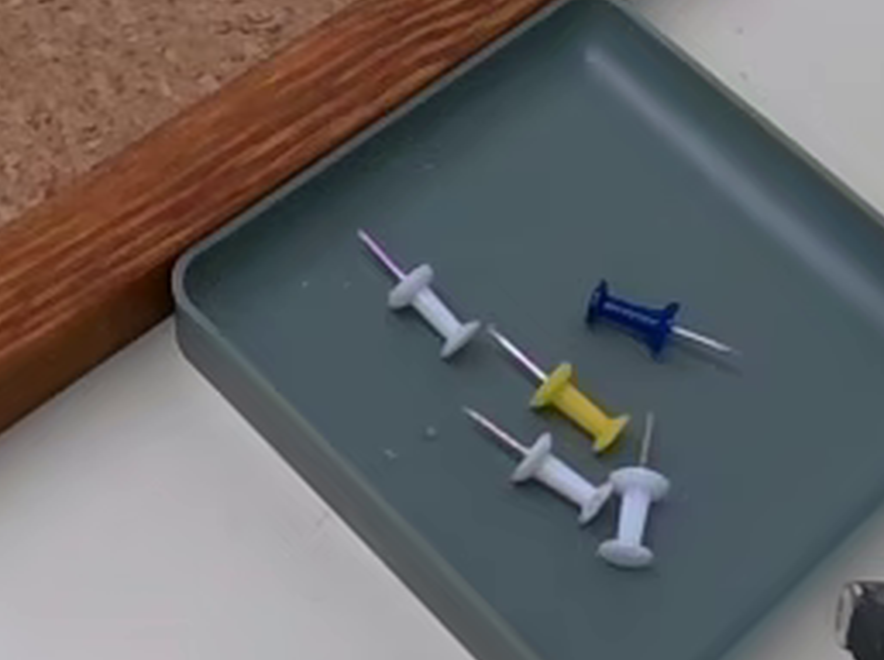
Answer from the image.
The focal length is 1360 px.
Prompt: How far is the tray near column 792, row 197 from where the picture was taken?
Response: 20.7 cm

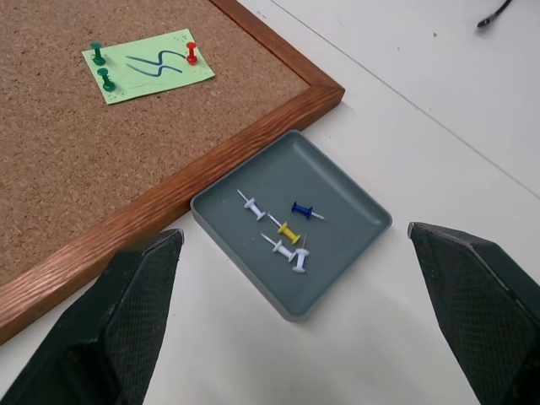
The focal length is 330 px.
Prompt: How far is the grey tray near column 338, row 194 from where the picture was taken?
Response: 21.7 cm

